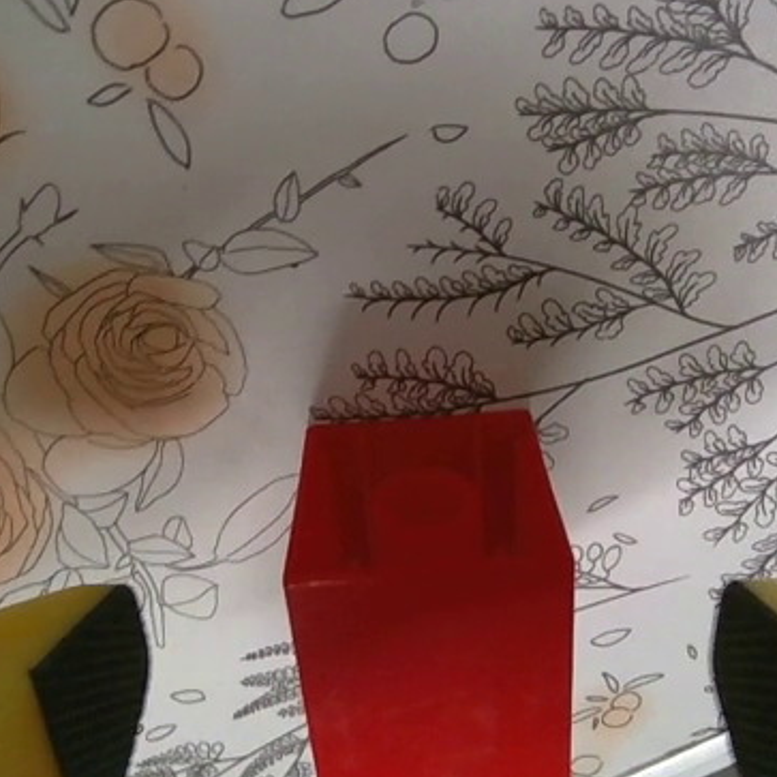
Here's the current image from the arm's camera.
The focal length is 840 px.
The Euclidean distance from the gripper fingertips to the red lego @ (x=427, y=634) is 2 mm.
